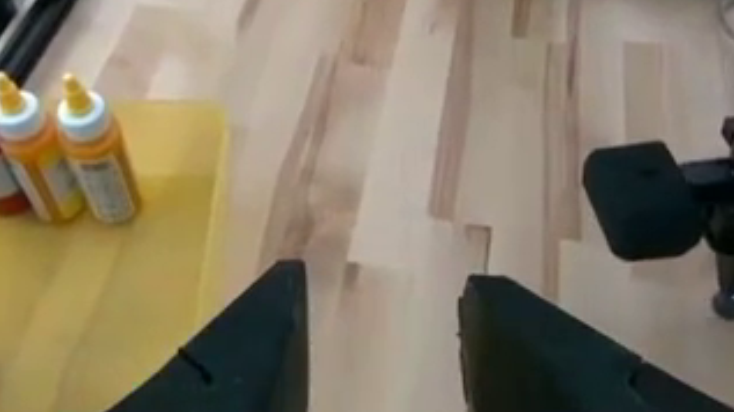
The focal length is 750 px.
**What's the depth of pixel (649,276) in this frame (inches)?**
18.9 in.

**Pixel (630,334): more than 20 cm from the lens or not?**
Yes.

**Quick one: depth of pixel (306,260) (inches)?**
18.8 in.

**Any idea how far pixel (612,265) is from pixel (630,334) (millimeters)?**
47 mm.

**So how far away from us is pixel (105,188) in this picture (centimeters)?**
45.5 cm.

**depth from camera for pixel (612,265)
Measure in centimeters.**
48.4 cm.

